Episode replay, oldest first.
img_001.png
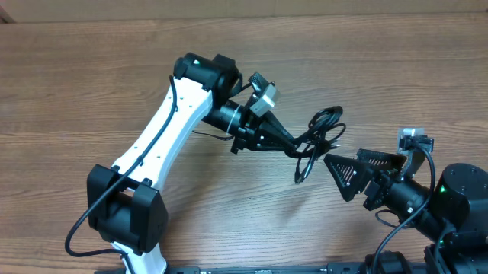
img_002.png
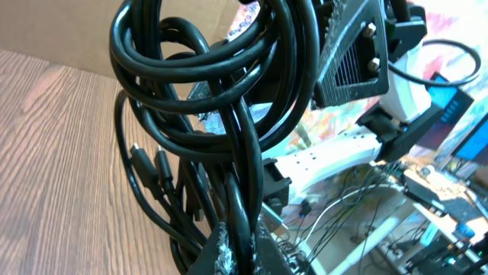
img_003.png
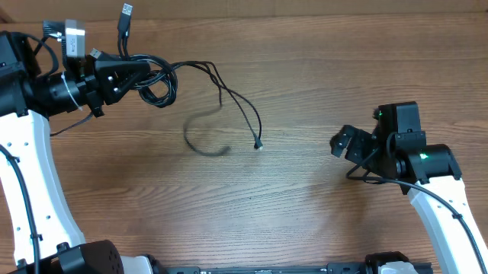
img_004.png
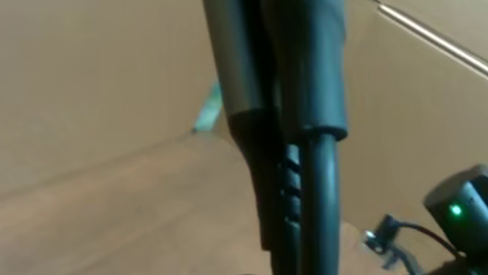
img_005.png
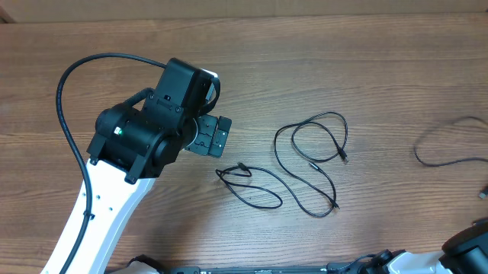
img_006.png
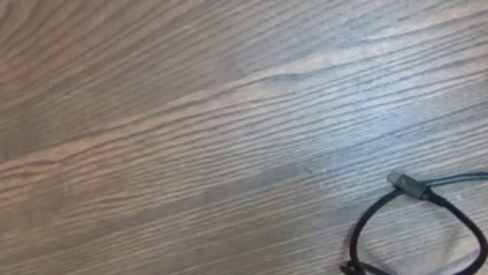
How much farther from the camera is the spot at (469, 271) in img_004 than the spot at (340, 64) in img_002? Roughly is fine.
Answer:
12 inches
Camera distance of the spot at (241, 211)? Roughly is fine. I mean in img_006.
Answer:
~16 inches
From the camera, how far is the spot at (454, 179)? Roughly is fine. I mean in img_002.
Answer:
~72 inches
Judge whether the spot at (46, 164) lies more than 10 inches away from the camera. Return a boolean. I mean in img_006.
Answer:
true
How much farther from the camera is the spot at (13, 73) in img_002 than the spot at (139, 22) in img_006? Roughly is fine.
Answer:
6 inches
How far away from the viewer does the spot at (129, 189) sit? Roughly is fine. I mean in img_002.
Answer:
~18 inches
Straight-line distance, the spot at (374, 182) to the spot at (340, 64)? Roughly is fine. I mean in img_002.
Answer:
~52 inches
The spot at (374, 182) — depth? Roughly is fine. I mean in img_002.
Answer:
~51 inches
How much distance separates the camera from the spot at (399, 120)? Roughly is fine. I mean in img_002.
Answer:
~17 inches
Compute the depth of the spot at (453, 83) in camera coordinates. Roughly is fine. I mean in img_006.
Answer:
~15 inches
